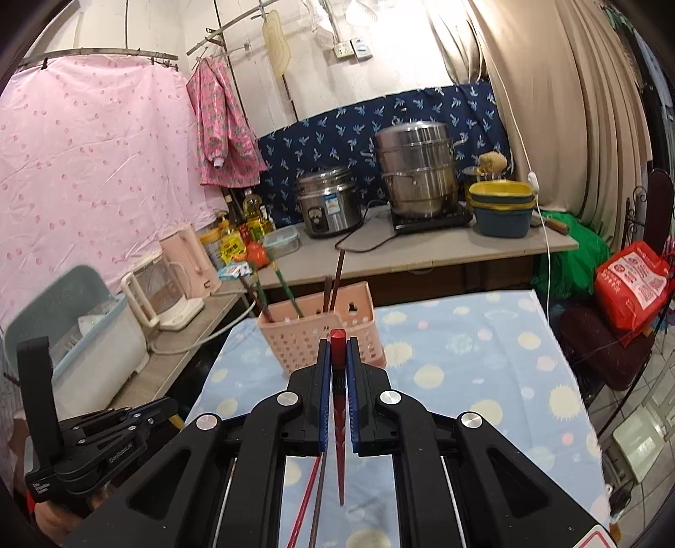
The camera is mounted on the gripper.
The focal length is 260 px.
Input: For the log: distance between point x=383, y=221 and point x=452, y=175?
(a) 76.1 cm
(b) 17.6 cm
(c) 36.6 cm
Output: (c)
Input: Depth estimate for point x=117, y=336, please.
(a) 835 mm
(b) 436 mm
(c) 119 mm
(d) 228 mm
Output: (b)
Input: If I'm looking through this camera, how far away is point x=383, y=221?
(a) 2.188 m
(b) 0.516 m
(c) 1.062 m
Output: (c)
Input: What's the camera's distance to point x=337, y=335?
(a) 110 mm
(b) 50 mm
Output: (a)
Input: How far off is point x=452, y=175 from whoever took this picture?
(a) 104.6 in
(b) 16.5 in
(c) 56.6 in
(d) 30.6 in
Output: (d)
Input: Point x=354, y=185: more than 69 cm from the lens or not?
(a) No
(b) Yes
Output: (b)
